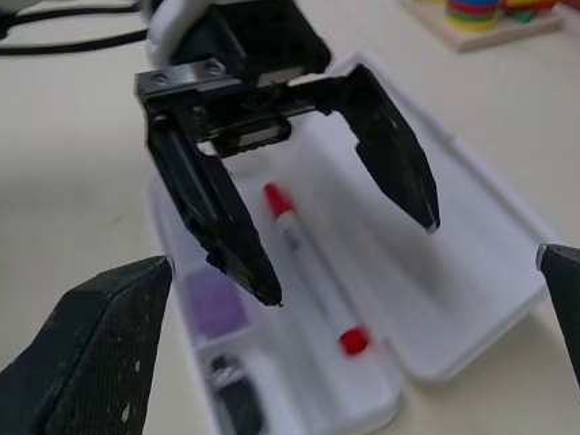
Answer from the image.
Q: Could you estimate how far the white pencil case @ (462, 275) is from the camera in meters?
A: ~0.245 meters
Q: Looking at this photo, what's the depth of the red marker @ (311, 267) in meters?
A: ~0.302 meters
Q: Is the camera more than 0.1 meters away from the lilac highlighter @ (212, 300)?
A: yep
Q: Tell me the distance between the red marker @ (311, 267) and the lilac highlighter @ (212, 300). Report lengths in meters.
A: ~0.058 meters
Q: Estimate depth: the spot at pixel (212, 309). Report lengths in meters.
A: ~0.289 meters
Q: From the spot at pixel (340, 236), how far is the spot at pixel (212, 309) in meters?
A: ~0.083 meters
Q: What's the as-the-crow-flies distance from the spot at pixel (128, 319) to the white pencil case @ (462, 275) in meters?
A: ~0.195 meters
